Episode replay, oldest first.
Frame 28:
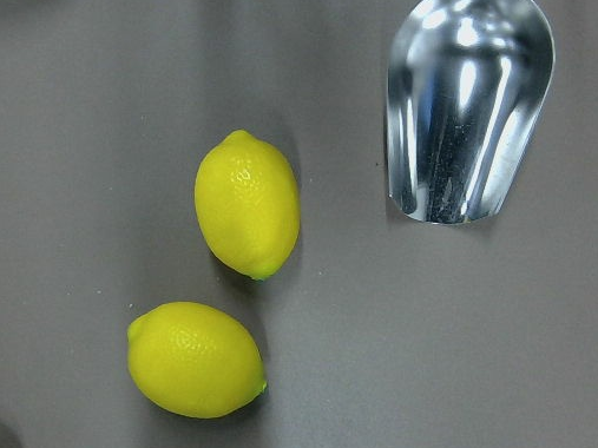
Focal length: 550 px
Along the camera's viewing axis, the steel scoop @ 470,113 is 34 centimeters out.
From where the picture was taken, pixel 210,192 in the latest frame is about 32 centimeters away.
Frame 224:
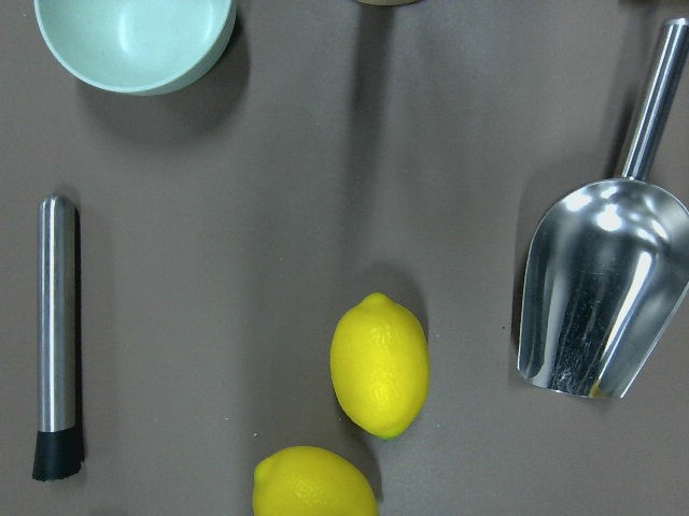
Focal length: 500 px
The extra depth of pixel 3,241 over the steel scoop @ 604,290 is 8 centimeters.
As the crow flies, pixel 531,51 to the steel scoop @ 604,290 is 17 centimeters.
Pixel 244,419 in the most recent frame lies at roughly 37 centimeters from the camera.
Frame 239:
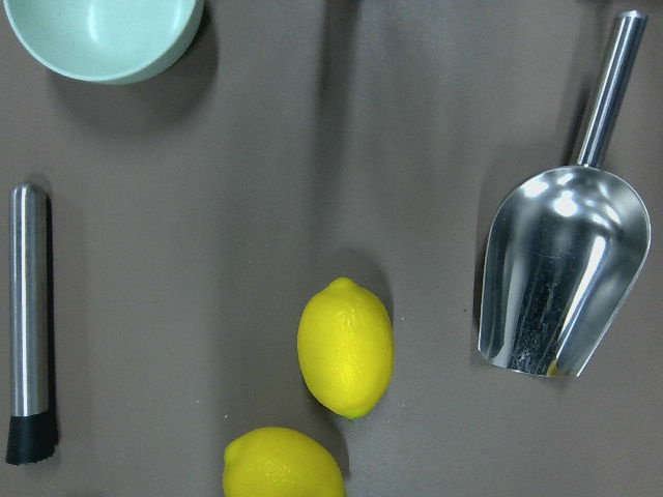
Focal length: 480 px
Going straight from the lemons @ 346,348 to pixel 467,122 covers 18 centimeters.
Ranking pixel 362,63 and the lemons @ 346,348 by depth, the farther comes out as pixel 362,63.
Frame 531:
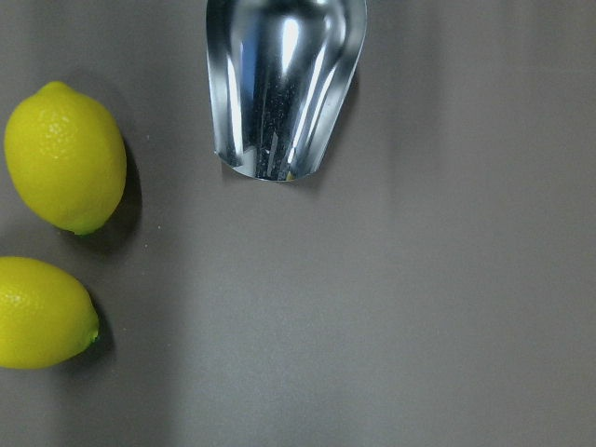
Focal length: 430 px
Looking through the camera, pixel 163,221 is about 31 centimeters away.
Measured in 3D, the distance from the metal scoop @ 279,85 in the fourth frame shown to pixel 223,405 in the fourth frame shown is 24 centimeters.
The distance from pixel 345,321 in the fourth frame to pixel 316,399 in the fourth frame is 7 centimeters.
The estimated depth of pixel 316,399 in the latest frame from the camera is 33 centimeters.
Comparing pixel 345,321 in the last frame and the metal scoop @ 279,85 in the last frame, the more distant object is pixel 345,321 in the last frame.
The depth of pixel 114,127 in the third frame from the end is 38 centimeters.
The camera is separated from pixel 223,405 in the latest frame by 33 centimeters.
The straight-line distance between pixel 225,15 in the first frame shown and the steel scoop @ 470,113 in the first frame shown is 18 centimeters.
